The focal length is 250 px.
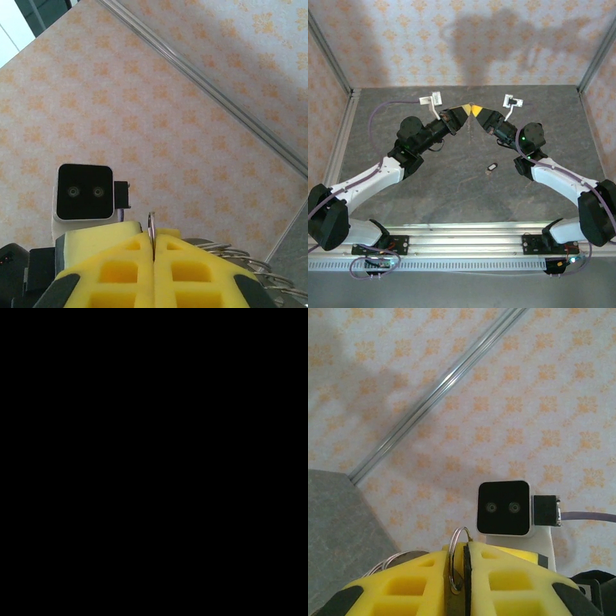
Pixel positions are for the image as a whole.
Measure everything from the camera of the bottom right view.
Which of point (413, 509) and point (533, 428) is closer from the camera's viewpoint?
point (533, 428)

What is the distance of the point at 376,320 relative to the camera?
0.50 meters

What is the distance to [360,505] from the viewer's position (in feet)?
2.42

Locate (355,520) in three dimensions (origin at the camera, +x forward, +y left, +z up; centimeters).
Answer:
(67.1, 28.9, -15.7)

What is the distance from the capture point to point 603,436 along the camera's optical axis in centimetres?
63.9

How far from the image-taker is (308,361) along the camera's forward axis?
46.9 centimetres

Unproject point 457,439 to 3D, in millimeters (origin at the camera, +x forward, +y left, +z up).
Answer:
(759, 15, 68)

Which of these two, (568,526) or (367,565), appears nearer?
(367,565)

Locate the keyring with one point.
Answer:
(457, 546)

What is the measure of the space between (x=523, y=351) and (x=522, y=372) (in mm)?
61

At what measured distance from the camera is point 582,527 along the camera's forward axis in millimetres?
626

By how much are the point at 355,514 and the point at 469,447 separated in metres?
0.37

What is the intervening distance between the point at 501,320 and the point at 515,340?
70 mm

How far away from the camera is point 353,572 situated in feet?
1.76

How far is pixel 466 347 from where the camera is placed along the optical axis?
742mm

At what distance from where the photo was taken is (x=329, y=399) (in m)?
0.56

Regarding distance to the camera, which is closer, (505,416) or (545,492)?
(545,492)

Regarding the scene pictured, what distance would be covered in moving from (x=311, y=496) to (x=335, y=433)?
0.17 metres
